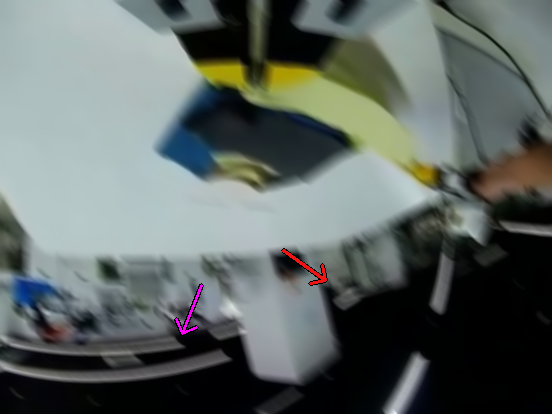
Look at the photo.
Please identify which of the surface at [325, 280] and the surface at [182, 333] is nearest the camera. the surface at [325, 280]
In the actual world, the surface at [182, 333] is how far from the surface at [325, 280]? 4.41 m
